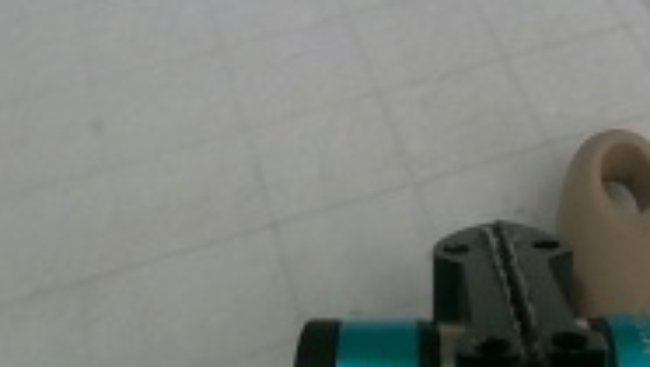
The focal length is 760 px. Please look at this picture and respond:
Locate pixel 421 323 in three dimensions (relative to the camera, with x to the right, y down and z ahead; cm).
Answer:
(1.0, 1.4, 7.6)

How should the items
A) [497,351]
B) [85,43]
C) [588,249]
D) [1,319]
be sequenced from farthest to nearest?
[85,43]
[1,319]
[588,249]
[497,351]

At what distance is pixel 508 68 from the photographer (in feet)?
0.442

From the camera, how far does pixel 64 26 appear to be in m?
0.152

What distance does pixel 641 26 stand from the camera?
0.137 metres

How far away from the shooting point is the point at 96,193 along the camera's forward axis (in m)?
0.131

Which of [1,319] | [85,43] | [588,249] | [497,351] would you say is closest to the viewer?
[497,351]

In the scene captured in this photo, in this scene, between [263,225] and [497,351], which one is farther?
[263,225]

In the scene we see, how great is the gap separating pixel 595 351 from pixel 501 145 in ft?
0.210

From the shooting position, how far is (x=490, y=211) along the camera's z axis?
0.393 feet

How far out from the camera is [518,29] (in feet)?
0.457

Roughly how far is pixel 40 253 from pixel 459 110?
0.072 metres

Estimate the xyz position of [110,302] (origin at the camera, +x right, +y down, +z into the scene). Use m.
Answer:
(-0.032, 0.018, 0.119)

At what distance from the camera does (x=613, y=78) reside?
0.131 m

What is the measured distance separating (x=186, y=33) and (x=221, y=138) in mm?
26

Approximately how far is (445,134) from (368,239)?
2.4 centimetres

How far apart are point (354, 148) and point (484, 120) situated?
0.074 ft

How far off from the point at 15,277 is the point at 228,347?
0.037 m

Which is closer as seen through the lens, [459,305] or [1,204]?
[459,305]

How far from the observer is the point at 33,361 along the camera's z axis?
0.116 metres

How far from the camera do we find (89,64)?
0.146 metres

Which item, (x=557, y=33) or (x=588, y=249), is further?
(x=557, y=33)

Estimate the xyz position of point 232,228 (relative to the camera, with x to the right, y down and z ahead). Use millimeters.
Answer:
(-14, 7, 124)
